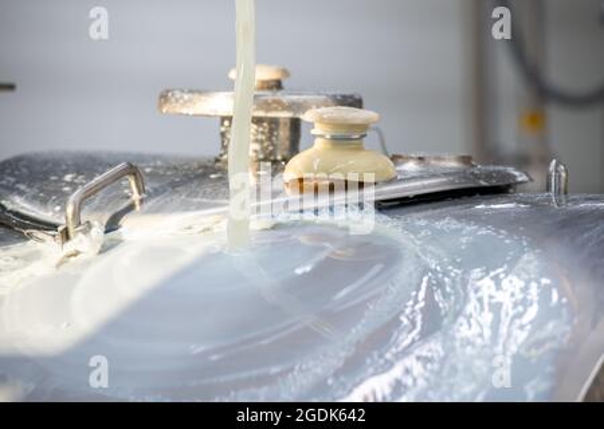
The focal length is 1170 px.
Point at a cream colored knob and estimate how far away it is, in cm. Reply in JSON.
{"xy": [337, 152], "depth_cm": 121.2}
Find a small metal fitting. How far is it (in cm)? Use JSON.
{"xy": [557, 182], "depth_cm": 129.5}
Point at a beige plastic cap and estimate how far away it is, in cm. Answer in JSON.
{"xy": [341, 119], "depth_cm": 120.7}
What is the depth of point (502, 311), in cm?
99.6
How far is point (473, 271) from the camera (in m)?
1.037
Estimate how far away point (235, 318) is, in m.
1.012
